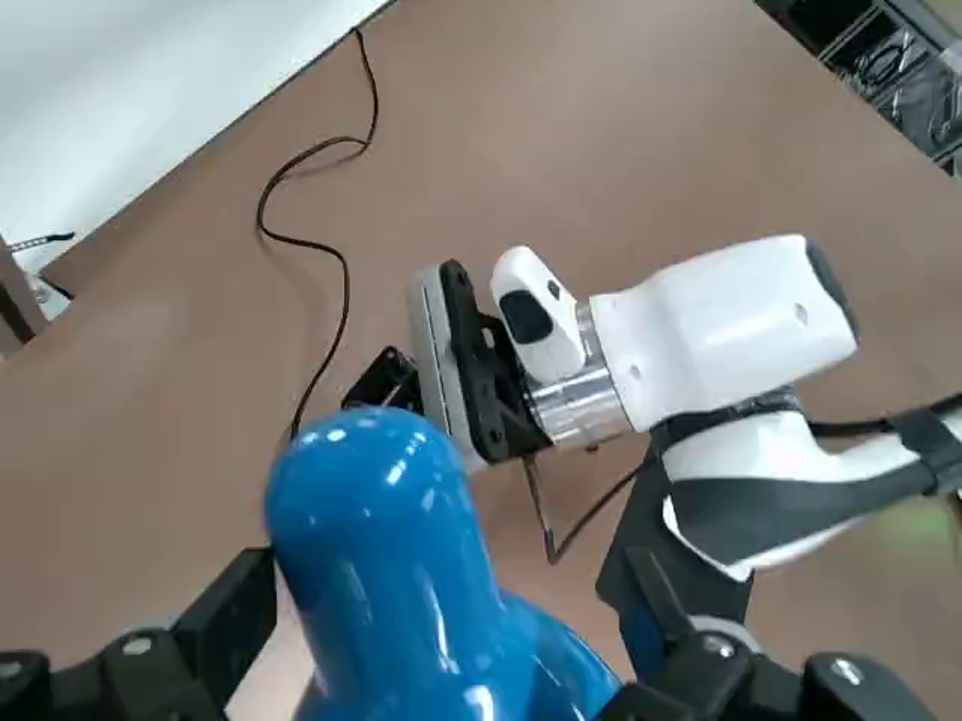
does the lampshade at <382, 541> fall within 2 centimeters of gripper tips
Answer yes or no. No.
